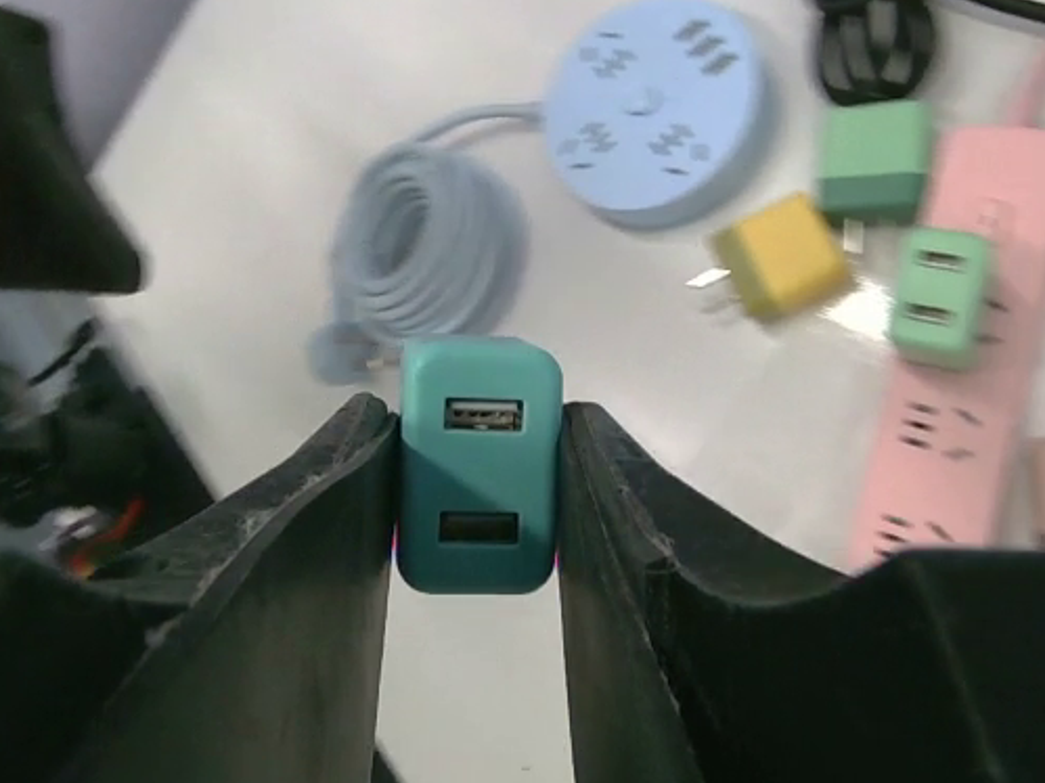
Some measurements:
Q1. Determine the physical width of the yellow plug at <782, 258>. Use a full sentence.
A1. A gripper closing on the yellow plug at <782, 258> needs an opening of about 44 millimetres.

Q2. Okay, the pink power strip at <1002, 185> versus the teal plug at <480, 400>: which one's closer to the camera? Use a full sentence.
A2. Between the teal plug at <480, 400> and the pink power strip at <1002, 185>, the nearer to the camera turns out to be the teal plug.

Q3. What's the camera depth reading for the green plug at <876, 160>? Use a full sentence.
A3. From the lens, the green plug at <876, 160> is about 325 millimetres away.

